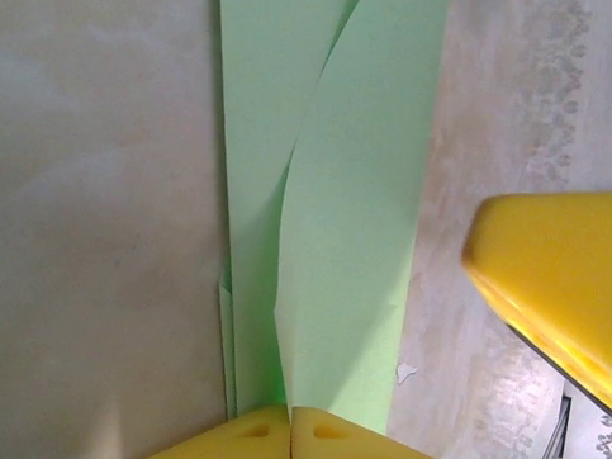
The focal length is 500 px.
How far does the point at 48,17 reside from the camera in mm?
54

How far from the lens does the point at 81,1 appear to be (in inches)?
2.26

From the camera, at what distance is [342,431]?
0.080 m

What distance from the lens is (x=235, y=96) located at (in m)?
0.079

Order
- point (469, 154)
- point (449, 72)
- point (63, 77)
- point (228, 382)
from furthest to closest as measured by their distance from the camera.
point (469, 154)
point (449, 72)
point (228, 382)
point (63, 77)

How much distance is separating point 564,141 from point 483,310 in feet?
0.555

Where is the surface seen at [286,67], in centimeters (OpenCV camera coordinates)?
(-0.3, -2.8, 8.9)

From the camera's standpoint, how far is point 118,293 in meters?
0.066

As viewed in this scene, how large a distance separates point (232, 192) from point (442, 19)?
9.0 cm

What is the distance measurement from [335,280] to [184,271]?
1.70 inches

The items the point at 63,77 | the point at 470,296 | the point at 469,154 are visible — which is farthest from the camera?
the point at 470,296

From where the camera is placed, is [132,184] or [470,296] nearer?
[132,184]

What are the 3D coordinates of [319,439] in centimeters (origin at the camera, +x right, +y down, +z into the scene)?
(0.2, 3.3, 7.7)

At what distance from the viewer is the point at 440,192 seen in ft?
0.519

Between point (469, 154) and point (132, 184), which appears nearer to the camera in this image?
point (132, 184)

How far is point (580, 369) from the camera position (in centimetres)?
9.2

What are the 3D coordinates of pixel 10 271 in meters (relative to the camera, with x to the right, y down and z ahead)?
(-0.033, 0.005, 0.054)

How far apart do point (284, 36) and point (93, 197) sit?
0.045 metres

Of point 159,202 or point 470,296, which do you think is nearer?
point 159,202

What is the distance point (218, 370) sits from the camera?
8.4cm

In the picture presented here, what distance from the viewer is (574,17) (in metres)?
0.298

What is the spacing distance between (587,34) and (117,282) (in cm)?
37.8

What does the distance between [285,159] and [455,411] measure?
6.28 inches
